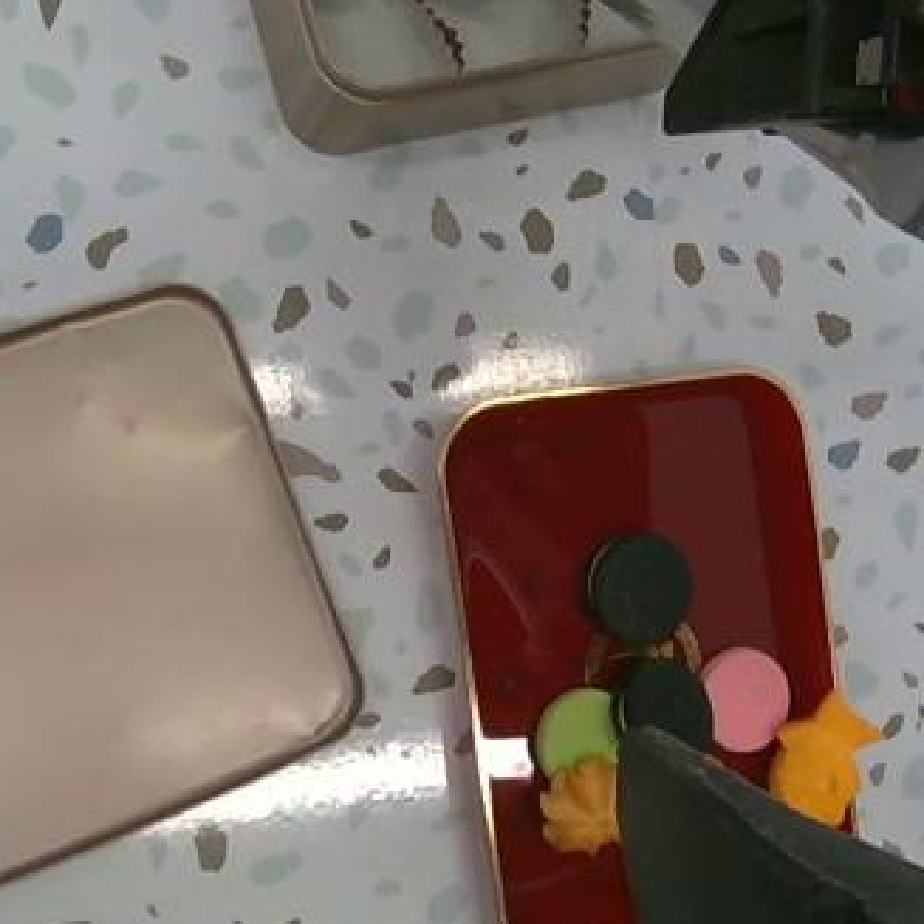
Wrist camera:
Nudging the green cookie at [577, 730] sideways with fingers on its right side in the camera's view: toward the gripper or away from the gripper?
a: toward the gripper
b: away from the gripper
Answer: a
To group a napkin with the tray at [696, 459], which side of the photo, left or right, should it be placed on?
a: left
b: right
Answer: b
